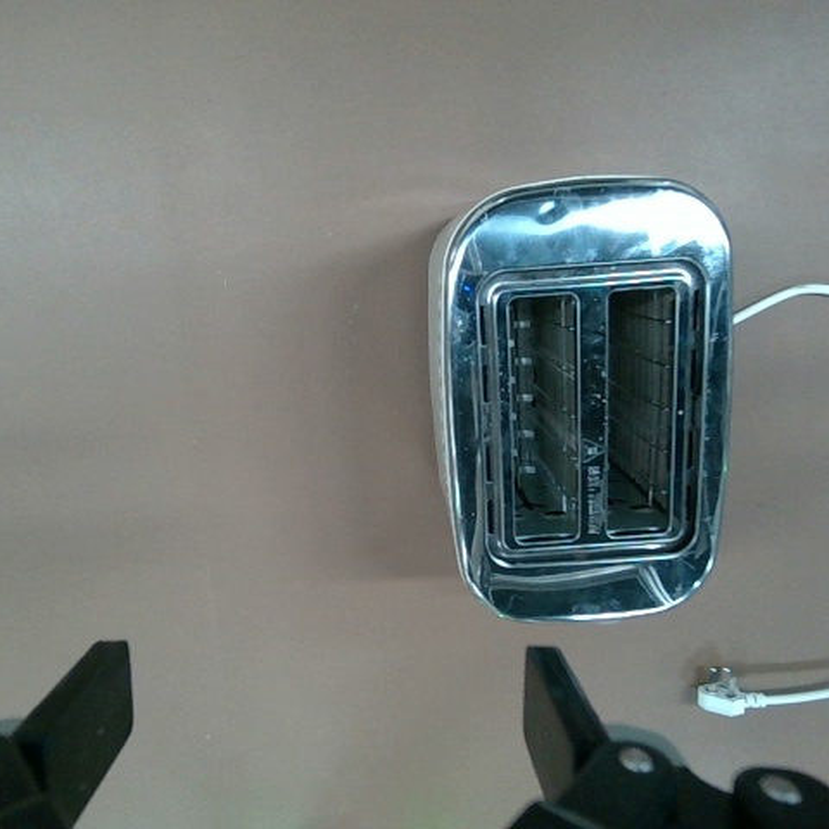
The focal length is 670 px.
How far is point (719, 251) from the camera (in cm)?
34.1
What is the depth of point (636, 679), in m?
0.60
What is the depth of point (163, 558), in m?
0.58
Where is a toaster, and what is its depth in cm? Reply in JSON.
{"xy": [589, 441], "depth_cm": 36.6}
